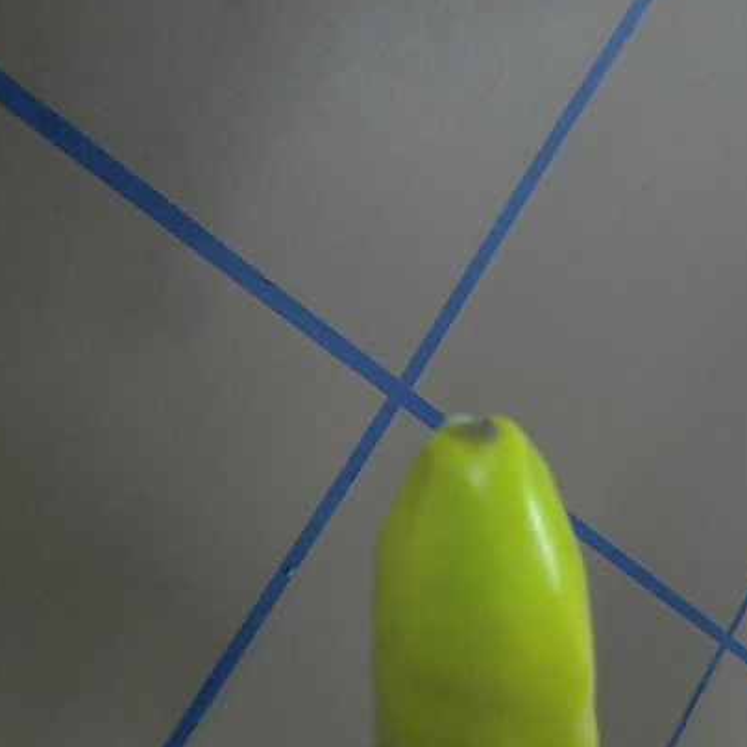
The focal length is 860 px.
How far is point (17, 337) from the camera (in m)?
0.330
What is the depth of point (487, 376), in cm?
47.1
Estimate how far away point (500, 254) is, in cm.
45.8
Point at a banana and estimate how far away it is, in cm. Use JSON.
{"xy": [483, 620], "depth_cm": 14.4}
